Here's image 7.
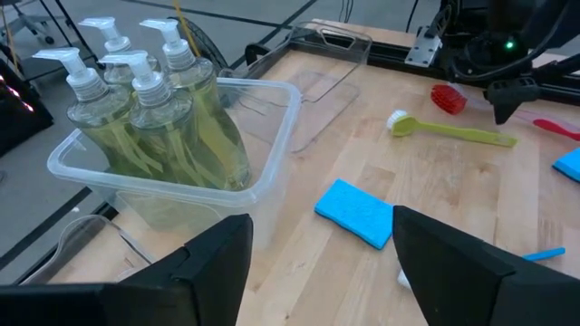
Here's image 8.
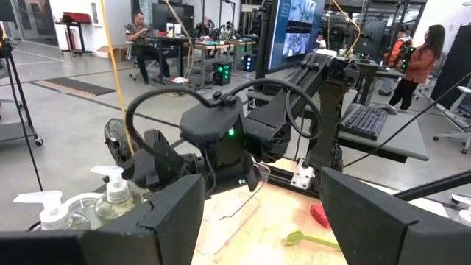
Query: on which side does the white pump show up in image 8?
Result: Left.
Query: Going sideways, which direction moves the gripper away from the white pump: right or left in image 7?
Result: Right.
